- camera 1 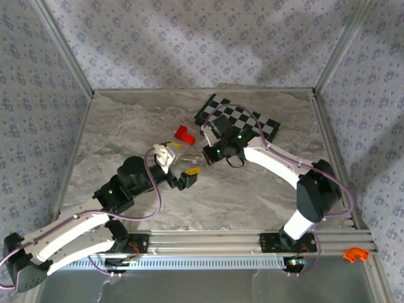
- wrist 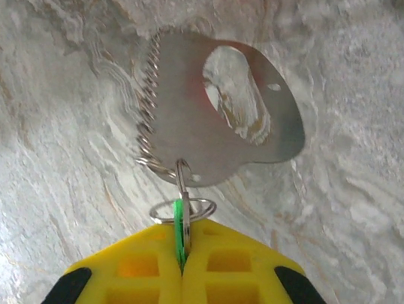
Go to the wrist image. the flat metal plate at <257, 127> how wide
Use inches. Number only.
4.2
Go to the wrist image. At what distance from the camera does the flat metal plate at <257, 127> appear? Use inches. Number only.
8.3
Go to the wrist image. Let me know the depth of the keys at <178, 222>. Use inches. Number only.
3.1
